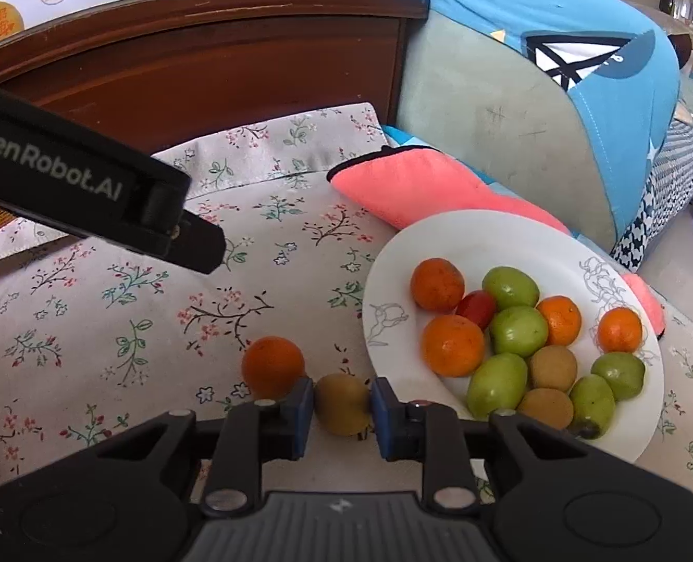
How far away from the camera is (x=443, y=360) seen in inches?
6.99

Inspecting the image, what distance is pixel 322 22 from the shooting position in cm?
32.7

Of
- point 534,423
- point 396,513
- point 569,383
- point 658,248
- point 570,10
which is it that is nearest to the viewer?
point 396,513

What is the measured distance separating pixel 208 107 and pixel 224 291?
196 mm

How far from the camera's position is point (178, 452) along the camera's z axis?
0.232 feet

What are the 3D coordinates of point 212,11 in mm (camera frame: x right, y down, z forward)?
(-109, -224, 249)

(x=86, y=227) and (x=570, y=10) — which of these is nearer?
(x=86, y=227)

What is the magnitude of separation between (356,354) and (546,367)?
10.0cm

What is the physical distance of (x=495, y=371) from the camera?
16.8 cm

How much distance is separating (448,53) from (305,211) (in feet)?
0.873

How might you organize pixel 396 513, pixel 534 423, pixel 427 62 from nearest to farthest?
pixel 396 513, pixel 534 423, pixel 427 62

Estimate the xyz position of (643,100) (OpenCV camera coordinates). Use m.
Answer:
(0.256, -0.158, 0.233)

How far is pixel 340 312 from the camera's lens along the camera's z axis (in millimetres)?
224

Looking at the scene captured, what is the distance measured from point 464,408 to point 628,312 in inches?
4.88

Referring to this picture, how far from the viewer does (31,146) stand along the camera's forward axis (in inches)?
1.99

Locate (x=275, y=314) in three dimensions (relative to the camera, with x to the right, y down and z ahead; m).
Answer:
(-0.040, 0.019, 0.220)

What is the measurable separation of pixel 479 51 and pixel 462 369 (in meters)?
0.346

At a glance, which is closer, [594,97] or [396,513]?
[396,513]

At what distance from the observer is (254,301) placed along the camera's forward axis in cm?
22.6

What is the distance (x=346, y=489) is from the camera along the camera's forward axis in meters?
0.150

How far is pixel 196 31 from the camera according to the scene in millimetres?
262

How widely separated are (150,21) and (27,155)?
0.267 m

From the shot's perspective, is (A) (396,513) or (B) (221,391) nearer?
(A) (396,513)
